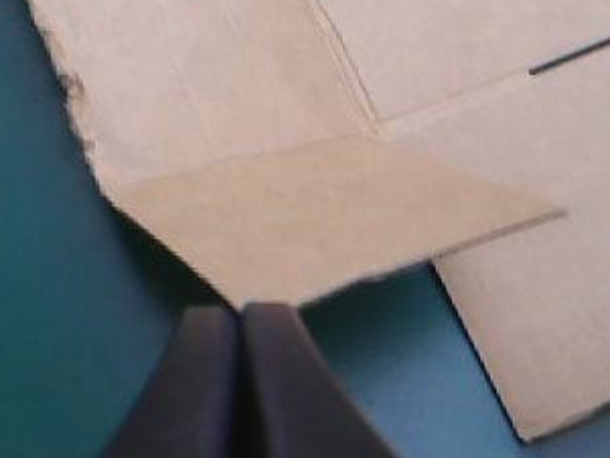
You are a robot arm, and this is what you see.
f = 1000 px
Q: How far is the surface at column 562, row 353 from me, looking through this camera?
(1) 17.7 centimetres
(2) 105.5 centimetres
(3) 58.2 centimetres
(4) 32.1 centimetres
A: 4
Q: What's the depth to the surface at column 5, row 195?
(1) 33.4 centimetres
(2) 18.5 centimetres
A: 1
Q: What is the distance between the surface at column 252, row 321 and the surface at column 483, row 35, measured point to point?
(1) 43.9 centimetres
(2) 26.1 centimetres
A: 2
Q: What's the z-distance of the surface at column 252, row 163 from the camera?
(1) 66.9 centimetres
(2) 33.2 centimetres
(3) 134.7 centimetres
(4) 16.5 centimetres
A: 2
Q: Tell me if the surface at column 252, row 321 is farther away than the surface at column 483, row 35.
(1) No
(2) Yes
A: 1
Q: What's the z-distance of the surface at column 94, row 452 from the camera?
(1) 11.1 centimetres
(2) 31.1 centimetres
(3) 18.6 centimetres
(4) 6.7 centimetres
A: 2
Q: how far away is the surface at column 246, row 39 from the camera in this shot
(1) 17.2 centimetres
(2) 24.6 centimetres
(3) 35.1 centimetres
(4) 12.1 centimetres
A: 3
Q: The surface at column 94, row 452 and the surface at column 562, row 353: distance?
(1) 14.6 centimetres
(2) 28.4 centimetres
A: 1
